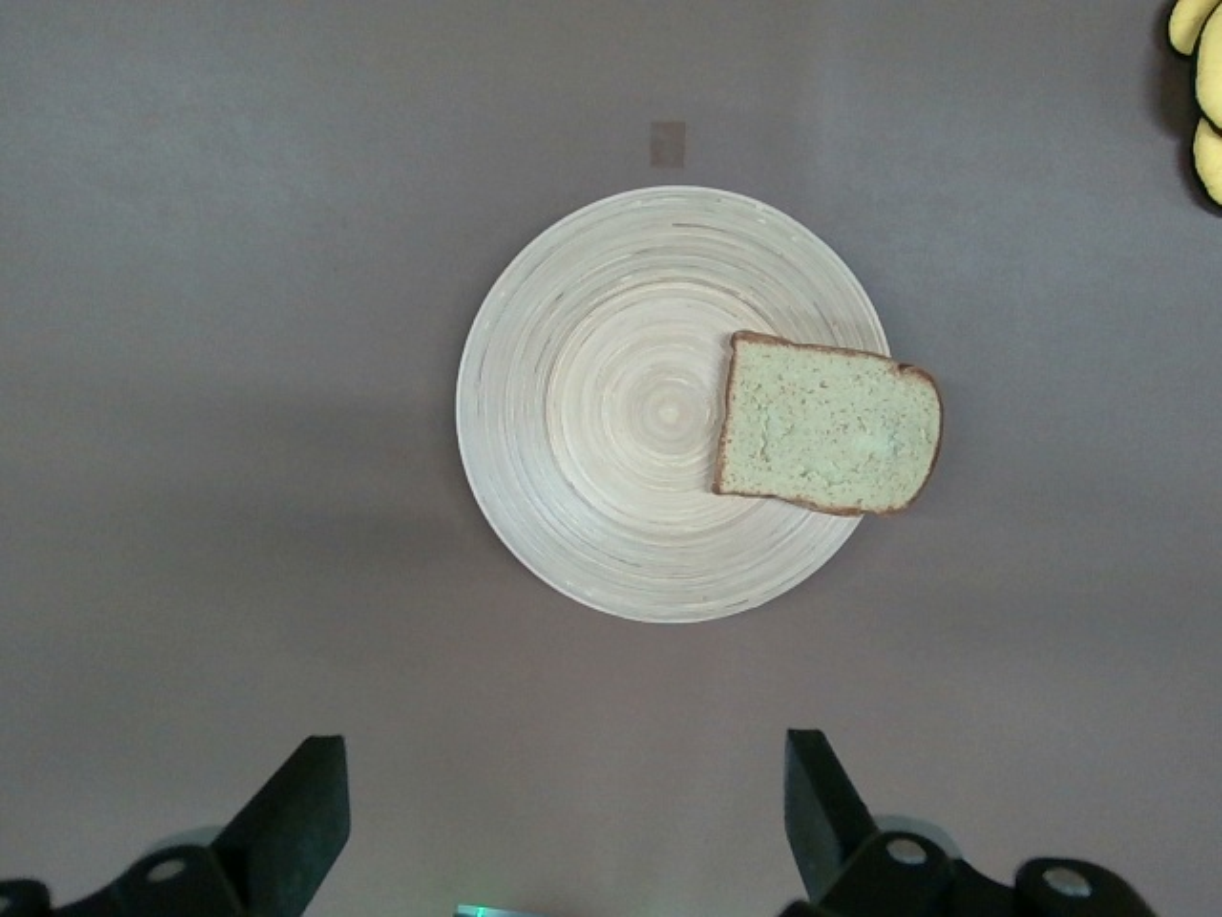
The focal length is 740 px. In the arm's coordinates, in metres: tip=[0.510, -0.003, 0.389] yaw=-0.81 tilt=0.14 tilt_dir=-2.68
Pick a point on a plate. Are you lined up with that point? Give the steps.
Plate: pixel (611, 402)
Going straight down, the gripper lands at: (625, 433)
Offset right in the picture ≈ -0.010 m
Offset up in the picture ≈ 0.023 m
Picture right, in the arm's axes = (cos(yaw), sin(yaw)) = (cos(-0.81), sin(-0.81)) = (0.689, -0.724)
Picture up, in the arm's axes = (-sin(yaw), cos(yaw)) = (0.724, 0.689)
Move = offset right · picture right + offset up · picture up = -0.010 · (0.689, -0.724) + 0.023 · (0.724, 0.689) = (0.010, 0.023) m
Target = tip + move = (0.510, -0.003) + (0.010, 0.023) = (0.520, 0.020) m
Distance to move = √(0.010² + 0.023²) = 0.025 m
Lined up (within 0.02 m)? 0.025 ≥ 0.02, so no
